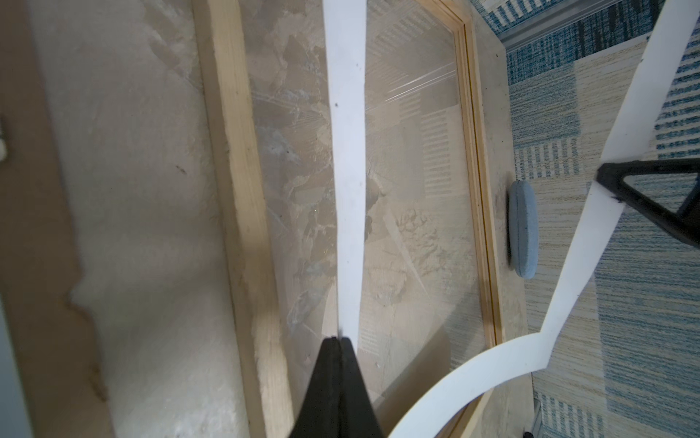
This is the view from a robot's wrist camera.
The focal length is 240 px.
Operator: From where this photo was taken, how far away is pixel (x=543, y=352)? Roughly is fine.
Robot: 28 centimeters
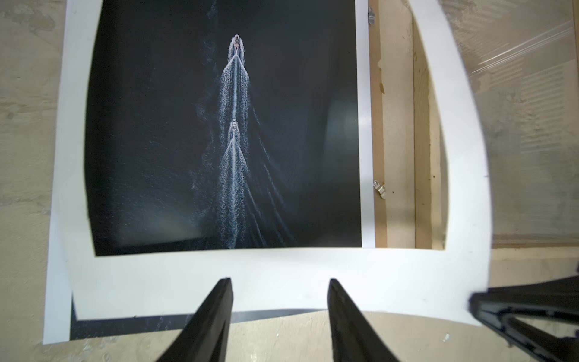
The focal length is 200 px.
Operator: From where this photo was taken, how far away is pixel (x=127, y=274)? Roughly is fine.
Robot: 17 centimeters
